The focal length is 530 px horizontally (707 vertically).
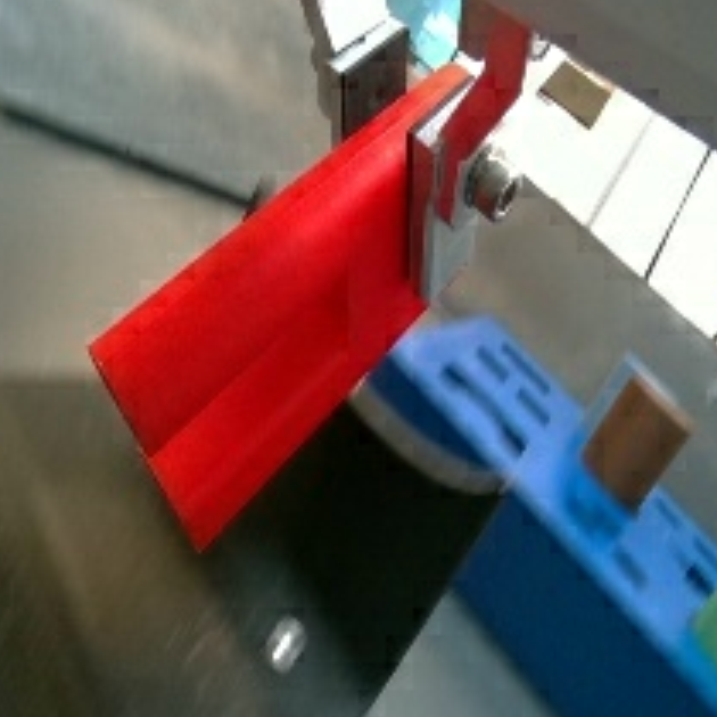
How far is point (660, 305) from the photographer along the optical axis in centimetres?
51.5

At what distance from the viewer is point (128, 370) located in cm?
10.2

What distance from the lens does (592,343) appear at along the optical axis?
0.534 m

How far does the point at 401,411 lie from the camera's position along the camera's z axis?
24.7cm

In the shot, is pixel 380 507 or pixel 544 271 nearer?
pixel 380 507

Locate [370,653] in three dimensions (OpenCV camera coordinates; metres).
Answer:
(0.004, 0.068, 0.166)

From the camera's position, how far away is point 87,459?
0.162 m

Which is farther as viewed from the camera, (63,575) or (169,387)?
(63,575)

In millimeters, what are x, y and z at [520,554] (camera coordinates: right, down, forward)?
(70, 63, 228)

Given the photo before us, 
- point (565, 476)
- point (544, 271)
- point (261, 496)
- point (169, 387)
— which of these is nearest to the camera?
point (169, 387)

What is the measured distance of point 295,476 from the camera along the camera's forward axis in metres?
0.182

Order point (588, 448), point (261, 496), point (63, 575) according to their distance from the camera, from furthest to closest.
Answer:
point (588, 448)
point (261, 496)
point (63, 575)

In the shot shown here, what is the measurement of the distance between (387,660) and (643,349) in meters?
0.451

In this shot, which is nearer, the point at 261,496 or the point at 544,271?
the point at 261,496

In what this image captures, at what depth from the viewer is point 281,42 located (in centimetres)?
47.6

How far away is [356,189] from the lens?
12.5 cm

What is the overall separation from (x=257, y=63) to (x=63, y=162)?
0.669 feet

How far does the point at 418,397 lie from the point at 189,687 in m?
0.137

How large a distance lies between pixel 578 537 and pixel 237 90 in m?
0.350

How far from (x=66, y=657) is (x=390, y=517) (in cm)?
8.7

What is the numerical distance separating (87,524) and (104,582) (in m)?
0.015

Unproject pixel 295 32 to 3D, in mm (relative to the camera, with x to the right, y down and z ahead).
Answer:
(-59, -230, 494)

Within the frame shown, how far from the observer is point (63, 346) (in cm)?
19.7
